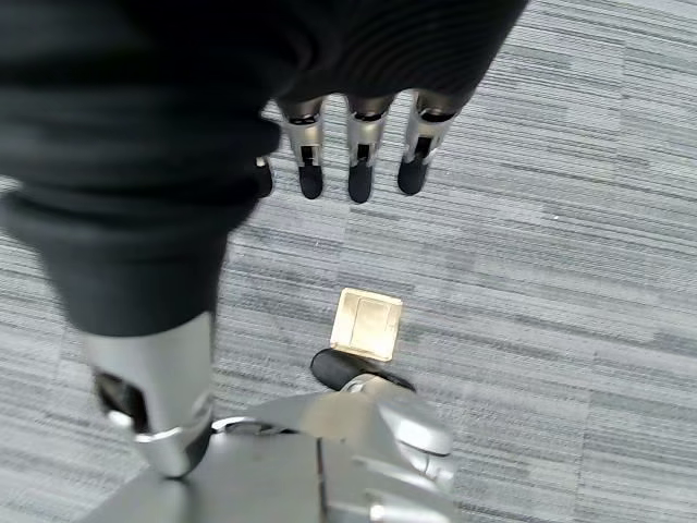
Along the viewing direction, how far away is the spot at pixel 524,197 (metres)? 0.584 metres
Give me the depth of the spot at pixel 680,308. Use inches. 21.8 inches
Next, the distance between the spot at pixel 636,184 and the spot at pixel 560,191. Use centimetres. 12.5 centimetres
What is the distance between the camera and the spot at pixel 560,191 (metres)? 0.582 metres
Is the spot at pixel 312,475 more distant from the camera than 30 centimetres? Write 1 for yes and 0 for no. 0
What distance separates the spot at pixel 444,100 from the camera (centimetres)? 10.9 centimetres
